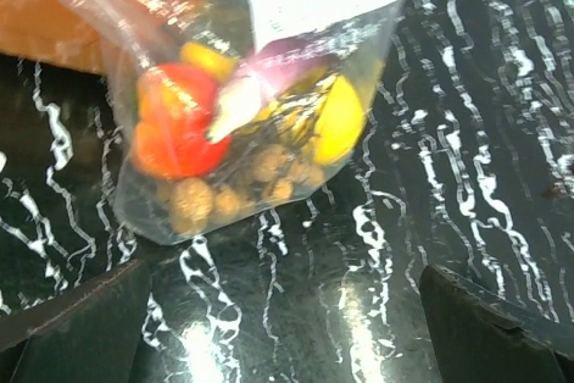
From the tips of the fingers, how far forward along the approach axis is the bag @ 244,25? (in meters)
0.161 meters

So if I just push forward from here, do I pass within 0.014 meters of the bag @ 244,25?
no

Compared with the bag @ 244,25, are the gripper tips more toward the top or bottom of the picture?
bottom

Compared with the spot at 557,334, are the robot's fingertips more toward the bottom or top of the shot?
top

